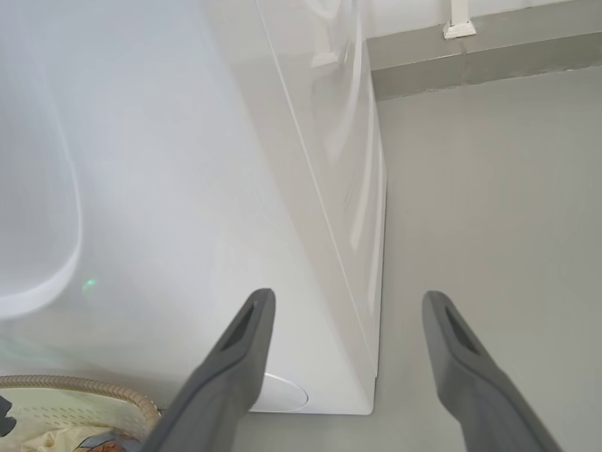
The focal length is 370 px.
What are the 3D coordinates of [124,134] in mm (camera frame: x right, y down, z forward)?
(-72, -37, 161)

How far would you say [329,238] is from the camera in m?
0.229

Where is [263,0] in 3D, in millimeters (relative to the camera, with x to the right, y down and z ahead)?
(-16, -95, 162)

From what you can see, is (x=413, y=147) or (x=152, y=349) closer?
(x=152, y=349)

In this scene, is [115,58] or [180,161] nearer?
[115,58]

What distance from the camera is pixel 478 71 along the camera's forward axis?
2.505 feet

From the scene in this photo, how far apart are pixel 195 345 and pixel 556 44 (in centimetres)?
86.2

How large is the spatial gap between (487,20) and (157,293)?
946mm

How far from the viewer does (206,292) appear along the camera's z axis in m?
0.237

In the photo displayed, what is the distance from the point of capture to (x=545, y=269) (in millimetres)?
436

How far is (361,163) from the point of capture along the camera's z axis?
14.96 inches

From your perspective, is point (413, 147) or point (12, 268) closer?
point (12, 268)

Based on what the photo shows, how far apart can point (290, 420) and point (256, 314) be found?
1.177ft

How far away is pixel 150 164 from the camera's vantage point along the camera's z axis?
0.169 meters

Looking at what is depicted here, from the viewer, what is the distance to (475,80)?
77.6 centimetres

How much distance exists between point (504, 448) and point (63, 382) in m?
0.415

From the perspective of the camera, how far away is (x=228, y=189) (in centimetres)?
17.2
